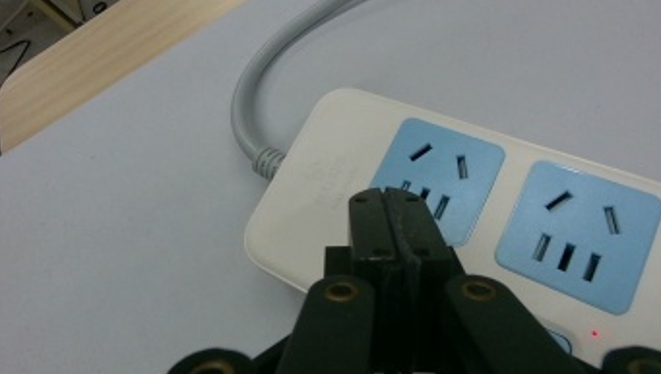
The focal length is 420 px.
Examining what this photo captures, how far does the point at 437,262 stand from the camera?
76 mm

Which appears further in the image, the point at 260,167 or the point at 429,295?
the point at 260,167

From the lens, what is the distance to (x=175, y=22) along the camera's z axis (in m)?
0.27

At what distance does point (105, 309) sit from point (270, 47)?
138mm

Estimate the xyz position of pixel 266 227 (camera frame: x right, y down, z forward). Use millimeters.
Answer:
(-21, 13, 139)

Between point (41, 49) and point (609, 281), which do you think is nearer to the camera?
point (609, 281)

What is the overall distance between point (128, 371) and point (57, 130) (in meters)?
0.14

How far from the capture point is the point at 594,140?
0.480ft

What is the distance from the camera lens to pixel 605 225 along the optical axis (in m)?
0.11

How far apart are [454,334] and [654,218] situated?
77 mm

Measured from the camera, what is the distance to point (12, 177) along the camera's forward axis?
0.23m

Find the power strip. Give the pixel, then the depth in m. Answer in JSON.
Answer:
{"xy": [557, 223], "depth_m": 0.112}

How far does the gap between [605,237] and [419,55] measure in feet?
0.35

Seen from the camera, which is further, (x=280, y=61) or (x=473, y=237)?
(x=280, y=61)

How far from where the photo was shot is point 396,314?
78 mm

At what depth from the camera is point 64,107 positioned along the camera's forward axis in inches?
10.71

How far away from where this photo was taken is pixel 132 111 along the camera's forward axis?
0.723ft

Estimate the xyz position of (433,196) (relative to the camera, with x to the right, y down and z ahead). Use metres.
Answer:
(0.031, 0.003, 0.125)
